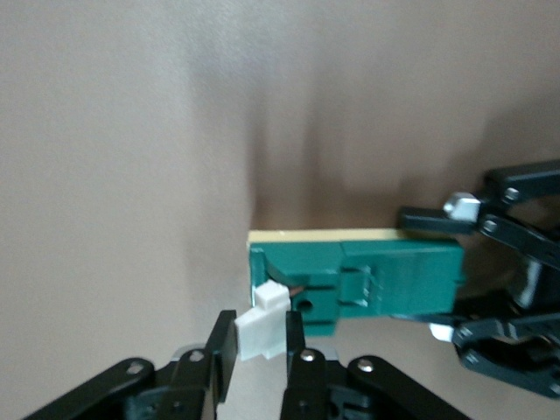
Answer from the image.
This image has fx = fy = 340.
Give the depth of the point at (328, 269) relative to the camera.

approx. 0.167 m

Need the farther of the point at (94, 350) and the point at (115, 202) from the camera.

the point at (94, 350)

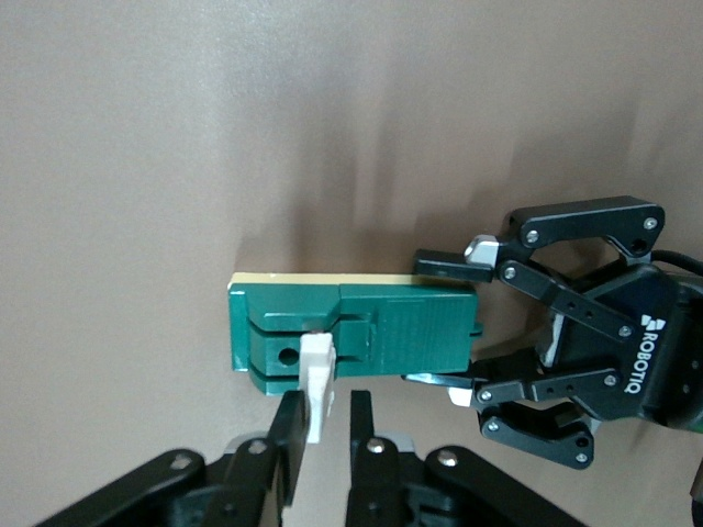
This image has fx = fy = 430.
Give the depth of the point at (162, 404) relative to the camera.

approx. 0.239 m

Need the farther of the point at (642, 31) and the point at (87, 453) from the camera.

the point at (87, 453)

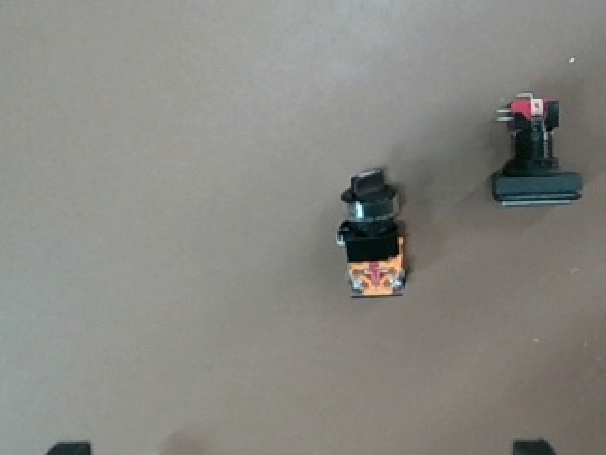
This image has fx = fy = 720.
Give the depth of the point at (461, 275) relative to the camera.

approx. 0.467 m

